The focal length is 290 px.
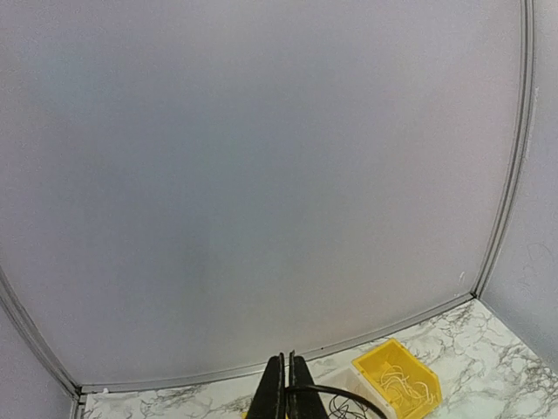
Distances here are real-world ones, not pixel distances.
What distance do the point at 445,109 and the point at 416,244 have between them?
0.985 ft

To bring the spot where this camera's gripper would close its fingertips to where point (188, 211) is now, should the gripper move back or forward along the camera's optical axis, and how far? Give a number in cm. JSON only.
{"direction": "forward", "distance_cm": 35.0}

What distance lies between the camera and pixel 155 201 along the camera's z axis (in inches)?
16.57

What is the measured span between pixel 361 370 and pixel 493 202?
55.1cm

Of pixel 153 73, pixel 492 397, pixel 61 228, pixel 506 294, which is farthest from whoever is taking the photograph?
pixel 506 294

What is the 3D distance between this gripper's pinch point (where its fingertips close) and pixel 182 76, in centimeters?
38.7

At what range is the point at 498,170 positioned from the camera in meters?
0.611

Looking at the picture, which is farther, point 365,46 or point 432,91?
point 432,91

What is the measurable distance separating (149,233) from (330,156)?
0.319m

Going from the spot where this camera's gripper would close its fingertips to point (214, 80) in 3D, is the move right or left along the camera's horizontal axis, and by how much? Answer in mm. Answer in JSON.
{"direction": "left", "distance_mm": 99}

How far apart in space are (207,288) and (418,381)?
470 millimetres

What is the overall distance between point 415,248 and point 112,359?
72.8cm

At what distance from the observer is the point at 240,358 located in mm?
611

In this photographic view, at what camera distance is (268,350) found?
623mm

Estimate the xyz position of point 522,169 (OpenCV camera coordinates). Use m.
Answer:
(0.635, -0.121, 0.601)

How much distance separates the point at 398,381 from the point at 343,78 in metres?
0.608

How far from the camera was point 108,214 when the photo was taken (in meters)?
0.406

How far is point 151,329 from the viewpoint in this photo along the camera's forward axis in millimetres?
515

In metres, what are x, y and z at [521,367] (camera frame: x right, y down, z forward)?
(0.593, 0.381, 0.500)

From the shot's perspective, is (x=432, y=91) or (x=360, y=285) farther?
(x=360, y=285)

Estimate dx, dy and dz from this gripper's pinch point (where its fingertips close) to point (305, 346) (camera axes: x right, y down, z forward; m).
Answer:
(0.049, 0.257, 0.559)

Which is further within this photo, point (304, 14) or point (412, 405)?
point (412, 405)

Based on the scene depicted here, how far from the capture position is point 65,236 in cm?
39.6

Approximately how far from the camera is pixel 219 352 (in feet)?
1.920

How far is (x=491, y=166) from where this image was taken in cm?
59.5

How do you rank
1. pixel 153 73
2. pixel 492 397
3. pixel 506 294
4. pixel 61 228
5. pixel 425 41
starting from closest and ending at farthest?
pixel 153 73, pixel 61 228, pixel 425 41, pixel 492 397, pixel 506 294

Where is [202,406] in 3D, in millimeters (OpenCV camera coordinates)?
(-174, 405, 519)
